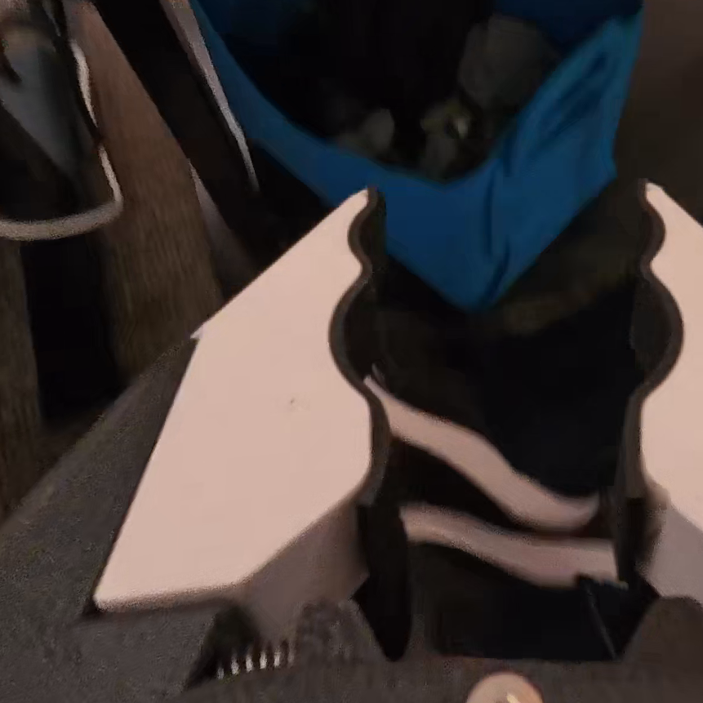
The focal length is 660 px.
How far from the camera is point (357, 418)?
83 mm

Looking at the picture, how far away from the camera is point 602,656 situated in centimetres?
53.1

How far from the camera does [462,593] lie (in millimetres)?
678

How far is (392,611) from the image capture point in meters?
0.627

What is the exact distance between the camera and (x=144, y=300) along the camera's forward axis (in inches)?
33.54

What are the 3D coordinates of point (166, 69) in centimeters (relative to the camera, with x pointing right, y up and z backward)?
(-16.6, 27.2, -65.1)

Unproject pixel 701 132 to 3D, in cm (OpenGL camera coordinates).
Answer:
(49.6, 31.0, -81.5)

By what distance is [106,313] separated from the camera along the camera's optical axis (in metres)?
0.851

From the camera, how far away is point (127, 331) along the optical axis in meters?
0.841

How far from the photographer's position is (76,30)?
3.310ft

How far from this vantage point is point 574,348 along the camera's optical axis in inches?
22.04

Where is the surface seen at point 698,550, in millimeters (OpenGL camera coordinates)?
(35, -20, -63)
